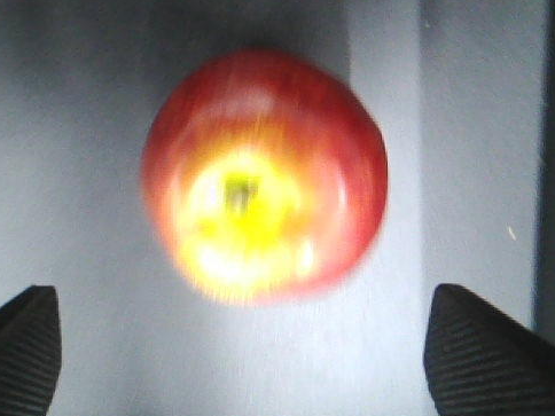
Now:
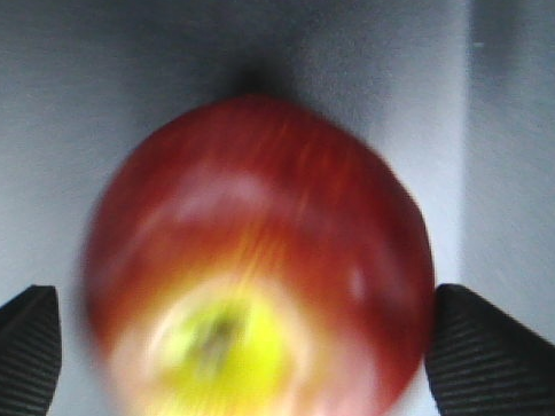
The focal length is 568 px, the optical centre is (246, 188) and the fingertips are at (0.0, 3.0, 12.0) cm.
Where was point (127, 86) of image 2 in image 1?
[165, 57]
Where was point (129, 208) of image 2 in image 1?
[178, 112]
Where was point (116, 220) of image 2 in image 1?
[169, 121]
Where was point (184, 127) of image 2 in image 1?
[213, 65]
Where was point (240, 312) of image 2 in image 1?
[254, 176]
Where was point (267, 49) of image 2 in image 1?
[270, 30]
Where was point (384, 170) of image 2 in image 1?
[350, 93]
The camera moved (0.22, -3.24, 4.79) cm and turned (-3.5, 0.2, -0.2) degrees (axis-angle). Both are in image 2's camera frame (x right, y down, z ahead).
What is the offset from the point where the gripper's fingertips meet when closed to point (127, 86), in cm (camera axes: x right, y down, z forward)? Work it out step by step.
Same point in image 1: (165, 57)
Lens distortion: small
Corrected for the turn = (165, 57) rotated by (3.5, -0.2, 0.2) degrees = (162, 20)
Parallax in y = 20 - 86 = -66 px
Pixels from centre = 20 - 188 = -168 px
Depth = (focal length · move down - pixels from centre · move ahead) / parallax = (568 · (-3.24) - (-168) · 4.79) / (-66) = (-1840.32 - (-804.72)) / (-66) = -1035.6 / (-66) = 15.7 cm
Right of the camera = (x - centre x) · depth / focal length = (127 - 246) · 15.7 / 568 = -3.3 cm
Down from the camera = (y - centre y) · depth / focal length = (86 - 188) · 15.7 / 568 = -2.8 cm
From the fingertips = (right, down, depth) - fingertips = (-3.3, -2.8, 15.7) - (0.0, 3.0, 12.0) = (-3.3, -5.8, 3.7) cm
Would the fingertips close on that exact spot? no
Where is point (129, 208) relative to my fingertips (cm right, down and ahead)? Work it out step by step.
Same point in image 1: (178, 112)
Lens distortion: small
Corrected for the turn = (178, 112) rotated by (3.5, -0.2, 0.2) degrees = (176, 76)
Parallax in y = 76 - 208 = -132 px
Pixels from centre = 76 - 188 = -112 px
Depth = (focal length · move down - pixels from centre · move ahead) / parallax = (568 · (-3.24) - (-112) · 4.79) / (-132) = (-1840.32 - (-536.48)) / (-132) = -1303.84 / (-132) = 9.9 cm
Right of the camera = (x - centre x) · depth / focal length = (129 - 246) · 9.9 / 568 = -2.0 cm
Down from the camera = (y - centre y) · depth / focal length = (208 - 188) · 9.9 / 568 = 0.3 cm
From the fingertips = (right, down, depth) - fingertips = (-2.0, 0.3, 9.9) - (0.0, 3.0, 12.0) = (-2.0, -2.7, -2.1) cm
Would the fingertips close on that exact spot? no
